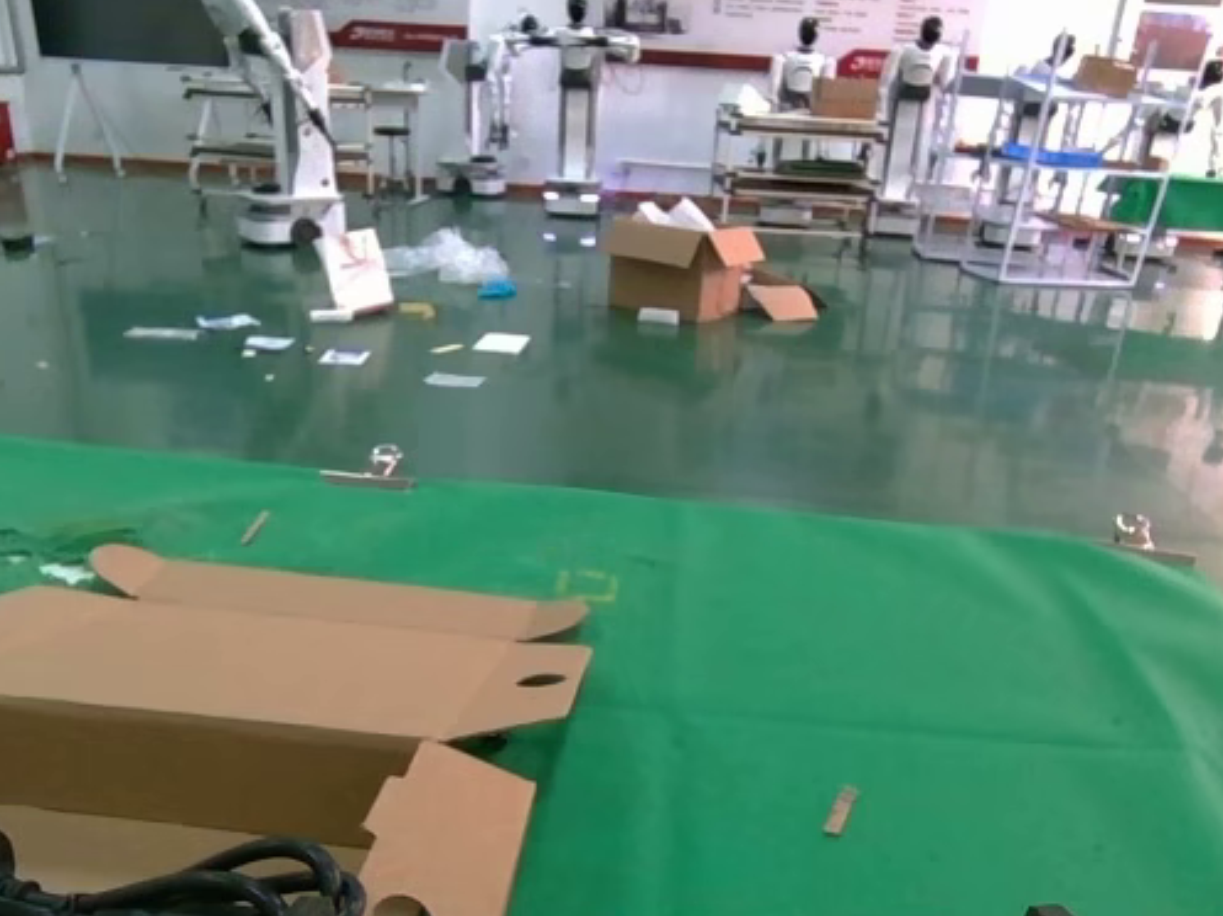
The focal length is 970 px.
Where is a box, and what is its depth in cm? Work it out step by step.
Pixel: (668, 267)
Endpoints: (611, 265), (740, 276)
Apparent span = sqrt((740 - 611)**2 + (276 - 265)**2) = 129 px
Actual span ~ 55.1 cm
Depth = focal length * actual span / apparent span = 970 * 55.1 / 129 = 414.3 cm
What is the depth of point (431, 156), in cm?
603.7
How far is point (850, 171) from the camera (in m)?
5.440
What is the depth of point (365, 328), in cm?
363.6
